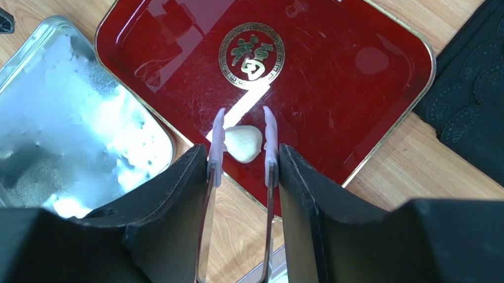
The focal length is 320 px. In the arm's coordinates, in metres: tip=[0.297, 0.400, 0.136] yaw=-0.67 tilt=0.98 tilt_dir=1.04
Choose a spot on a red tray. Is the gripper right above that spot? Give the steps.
Red tray: pixel (226, 2)
Going straight down, the gripper lands at: (269, 148)
Error right in the picture ~ -0.033 m
Error up in the picture ~ 0.123 m
Picture right, in the arm's axes = (cos(yaw), sin(yaw)) = (cos(-0.67), sin(-0.67)) = (0.784, -0.621)
Picture up, in the arm's axes = (-sin(yaw), cos(yaw)) = (0.621, 0.784)
Move = error right * picture right + error up * picture up = -0.033 * (0.784, -0.621) + 0.123 * (0.621, 0.784) = (0.051, 0.117) m
Target = tip + move = (0.297, 0.400) + (0.051, 0.117) = (0.348, 0.517) m
Distance to move = sqrt(0.051**2 + 0.117**2) = 0.128 m
Lined up (within 0.02 m)? 0.128 >= 0.02, so no
